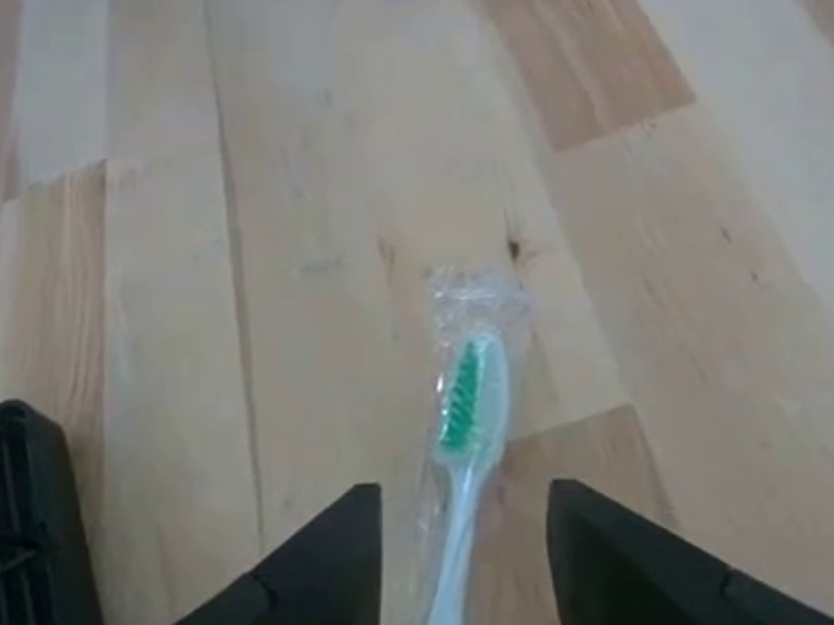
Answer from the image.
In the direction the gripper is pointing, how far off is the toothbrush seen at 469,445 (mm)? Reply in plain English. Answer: The toothbrush seen at 469,445 lies ahead of the gripper tips, along the gripper axis, by 28 millimetres.
